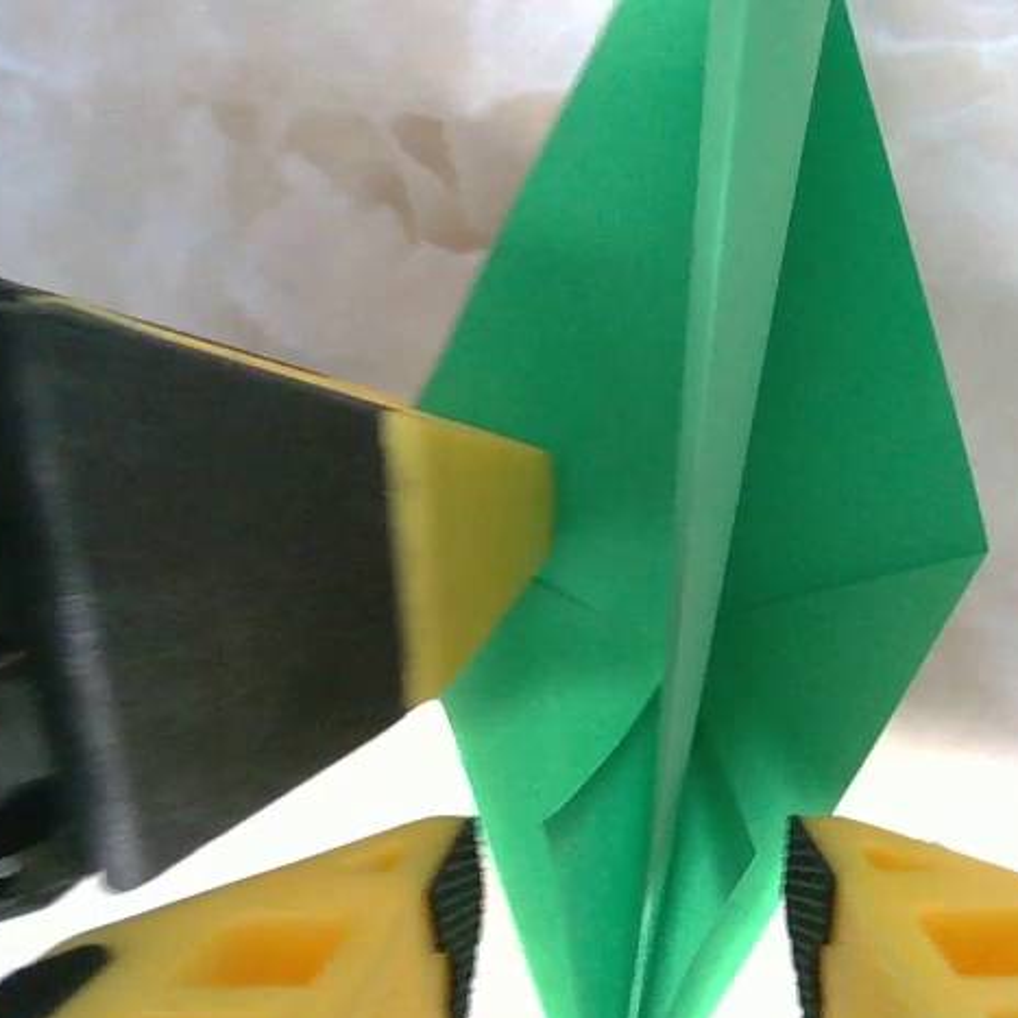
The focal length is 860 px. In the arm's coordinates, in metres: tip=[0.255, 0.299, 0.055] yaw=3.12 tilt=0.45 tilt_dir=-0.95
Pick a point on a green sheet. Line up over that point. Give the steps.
Green sheet: pixel (835, 528)
Spot straight below the gripper: (700, 745)
Gap right in the image ≈ 0.019 m
Gap up in the image ≈ 0.032 m
Image right, in the arm's axes = (cos(yaw), sin(yaw)) = (cos(3.12), sin(3.12)) = (-1.000, 0.022)
Image up, in the arm's axes = (-sin(yaw), cos(yaw)) = (-0.022, -1.000)
Move = gap right · image right + gap up · image up = 0.019 · (-1.000, 0.022) + 0.032 · (-0.022, -1.000) = (-0.020, -0.032) m
Goal = tip + move = (0.255, 0.299) + (-0.020, -0.032) = (0.235, 0.267) m
Distance to move = √((-0.020)² + (-0.032)²) = 0.038 m
Lined up before moving (within 0.02 m)? 0.038 ≥ 0.02, so no
